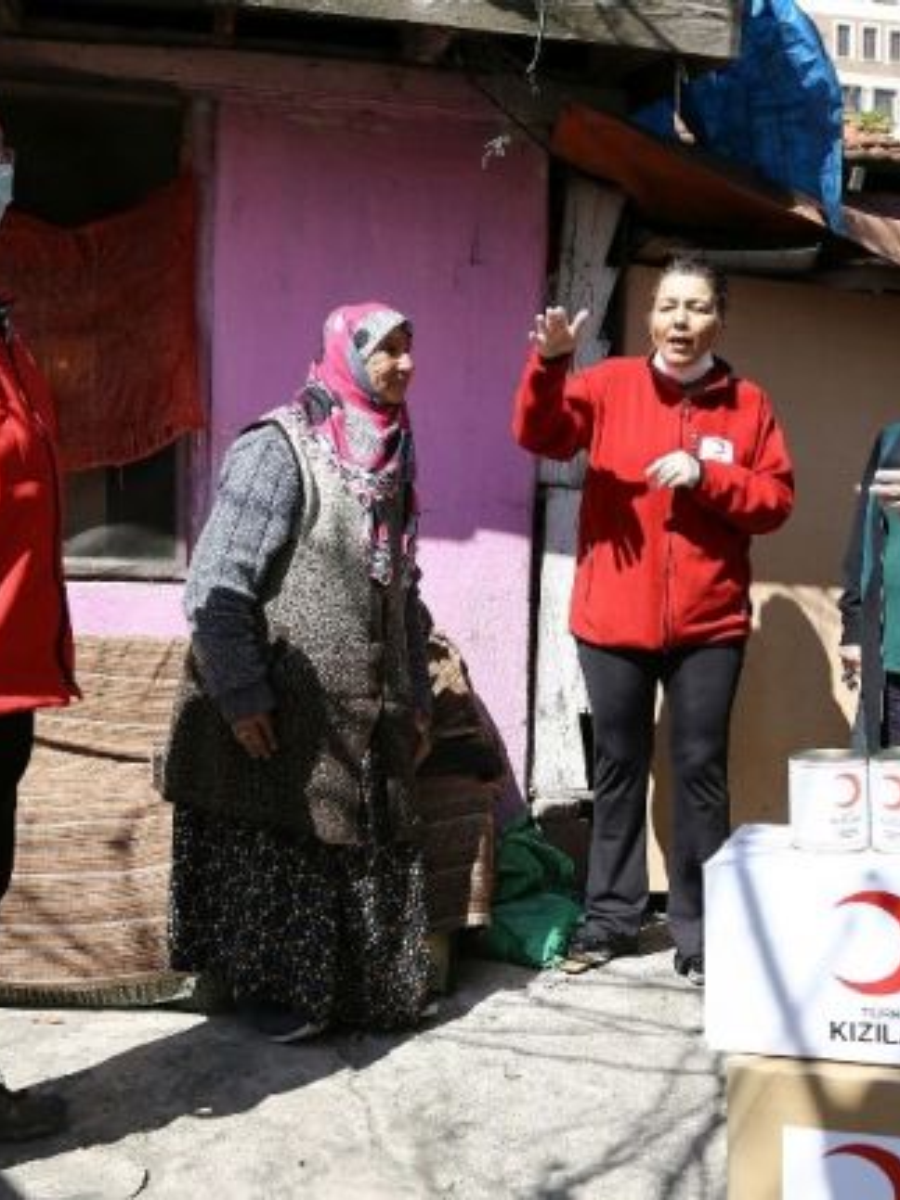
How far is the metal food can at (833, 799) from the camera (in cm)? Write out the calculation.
Edges: (829, 748), (829, 852)
Actual size ≈ 17.6 cm
Size in pixels = 852 - 748 = 104 px
Focal length ≈ 1520 px
Distance from the camera = focal length * actual size / size in pixels = 1520 * 17.6 / 104 = 257.2 cm
